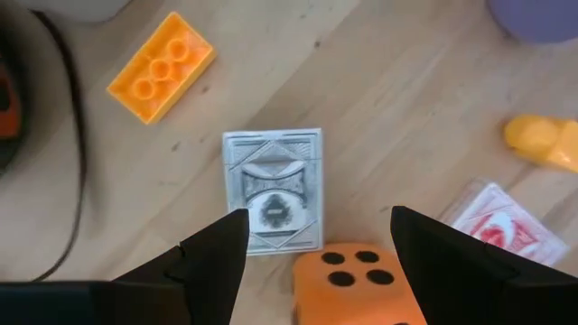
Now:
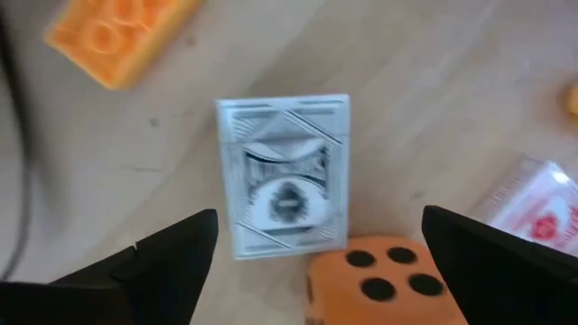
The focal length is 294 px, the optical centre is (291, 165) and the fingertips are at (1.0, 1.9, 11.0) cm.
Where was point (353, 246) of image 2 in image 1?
[328, 249]
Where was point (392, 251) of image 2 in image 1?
[359, 253]
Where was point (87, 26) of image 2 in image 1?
[133, 81]
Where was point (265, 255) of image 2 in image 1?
[258, 253]
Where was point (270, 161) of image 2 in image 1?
[261, 178]
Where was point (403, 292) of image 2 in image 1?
[362, 282]
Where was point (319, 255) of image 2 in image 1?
[301, 256]
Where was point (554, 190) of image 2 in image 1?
[498, 206]
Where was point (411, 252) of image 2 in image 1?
[374, 254]
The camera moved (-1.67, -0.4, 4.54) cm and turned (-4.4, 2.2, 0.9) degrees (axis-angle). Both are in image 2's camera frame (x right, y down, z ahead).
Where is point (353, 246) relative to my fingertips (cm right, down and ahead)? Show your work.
In image 1: (328, 249)
Lens distortion: small
With the camera's turn undone = (328, 249) rotated by (4.4, -2.2, -0.9) degrees = (317, 224)
Parallax in x = 317 − 353 = -36 px
Pixels from centre = 317 − 291 = 26 px
Depth = (focal length × move right − pixels from centre × move ahead) / parallax = (294 × (-1.67) − 26 × 4.54) / (-36) = (-490.98 − 118.04) / (-36) = -609.02 / (-36) = 16.9 cm
Right of the camera = (x − centre x) × depth / focal length = (353 − 291) × 16.9 / 294 = 3.6 cm
Down from the camera = (y − centre y) × depth / focal length = (246 − 165) × 16.9 / 294 = 4.7 cm
Offset = (right, down, depth) − fingertips = (3.6, 4.7, 16.9) − (1.0, 1.9, 11.0) = (2.6, 2.8, 5.9) cm
Between the fingers? no
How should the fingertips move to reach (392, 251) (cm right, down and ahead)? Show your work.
In image 1: (359, 253)
Lens distortion: small
With the camera's turn undone = (359, 253) rotated by (4.4, -2.2, -0.9) degrees = (347, 227)
Parallax in x = 347 − 392 = -45 px
Pixels from centre = 347 − 291 = 56 px
Depth = (focal length × move right − pixels from centre × move ahead) / parallax = (294 × (-1.67) − 56 × 4.54) / (-45) = (-490.98 − 254.24) / (-45) = -745.22 / (-45) = 16.6 cm
Right of the camera = (x − centre x) × depth / focal length = (392 − 291) × 16.6 / 294 = 5.7 cm
Down from the camera = (y − centre y) × depth / focal length = (251 − 165) × 16.6 / 294 = 4.9 cm
Offset = (right, down, depth) − fingertips = (5.7, 4.9, 16.6) − (1.0, 1.9, 11.0) = (4.7, 3.0, 5.6) cm
Between the fingers? no
